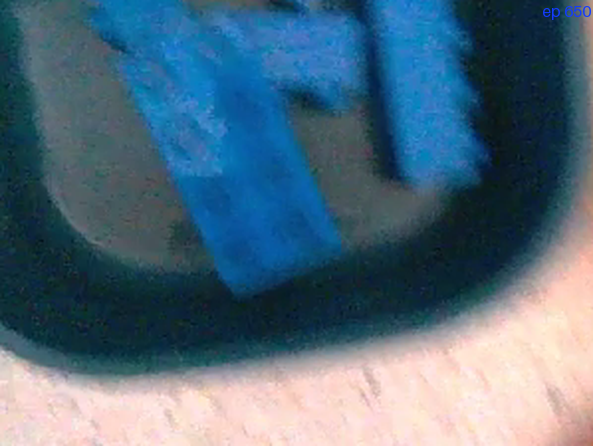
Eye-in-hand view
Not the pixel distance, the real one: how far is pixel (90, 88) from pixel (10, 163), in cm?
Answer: 3.3
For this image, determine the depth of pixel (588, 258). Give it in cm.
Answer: 25.3
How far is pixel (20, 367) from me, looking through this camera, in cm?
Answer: 24.9
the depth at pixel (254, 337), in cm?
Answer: 18.9
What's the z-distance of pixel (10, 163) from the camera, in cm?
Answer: 22.9
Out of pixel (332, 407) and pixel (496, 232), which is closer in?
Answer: pixel (496, 232)
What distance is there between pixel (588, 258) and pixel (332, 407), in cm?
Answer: 9.9
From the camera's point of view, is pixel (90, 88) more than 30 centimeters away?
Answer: nope
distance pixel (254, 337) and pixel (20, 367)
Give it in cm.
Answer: 10.0
